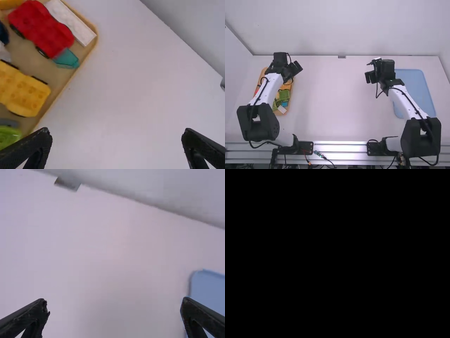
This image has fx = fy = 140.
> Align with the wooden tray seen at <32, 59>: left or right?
left
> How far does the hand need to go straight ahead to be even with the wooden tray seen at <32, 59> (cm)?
16.2 cm
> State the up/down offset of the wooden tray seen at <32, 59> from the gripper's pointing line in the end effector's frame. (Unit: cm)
up by 0.9 cm
